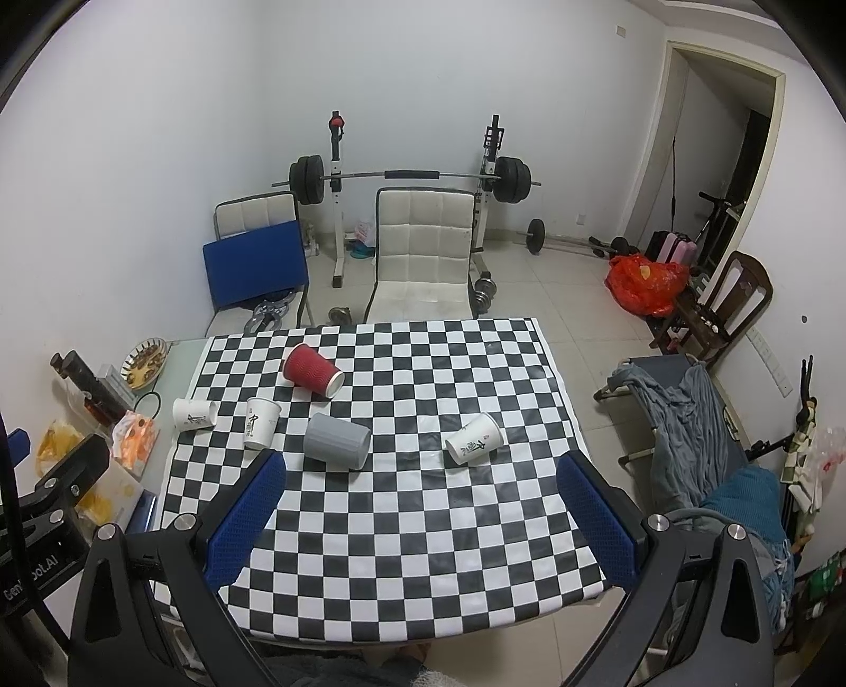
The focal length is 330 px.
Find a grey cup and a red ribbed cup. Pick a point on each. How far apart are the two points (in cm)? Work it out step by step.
Grey cup: at (337, 442), depth ≈ 50.6 cm
Red ribbed cup: at (312, 370), depth ≈ 60.4 cm
Gap in the image plane ≈ 13.5 cm
Depth gap = 60.4 - 50.6 = 9.8 cm
Straight-line distance = √(gap in the image plane² + depth gap²) = √(13.5² + 9.8²) = 16.7 cm
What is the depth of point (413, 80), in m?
1.497
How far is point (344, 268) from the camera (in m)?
2.152
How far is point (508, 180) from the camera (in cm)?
174.4
